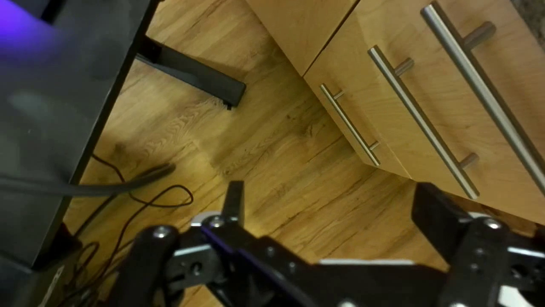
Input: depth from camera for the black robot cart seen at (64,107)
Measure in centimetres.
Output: The z-distance from the camera to the black robot cart seen at (64,107) is 24.6 cm.
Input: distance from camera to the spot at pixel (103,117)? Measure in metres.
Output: Measured from the camera, the spot at pixel (103,117) is 0.251 m away.
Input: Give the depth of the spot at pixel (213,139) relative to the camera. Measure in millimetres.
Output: From the lens, the spot at pixel (213,139) is about 950 mm away.
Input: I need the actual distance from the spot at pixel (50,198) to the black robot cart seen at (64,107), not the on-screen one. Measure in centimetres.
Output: Going straight from the spot at pixel (50,198) to the black robot cart seen at (64,107) covers 7.4 cm.
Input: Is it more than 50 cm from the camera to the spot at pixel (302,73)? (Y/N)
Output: Y
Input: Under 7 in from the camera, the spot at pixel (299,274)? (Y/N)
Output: Y
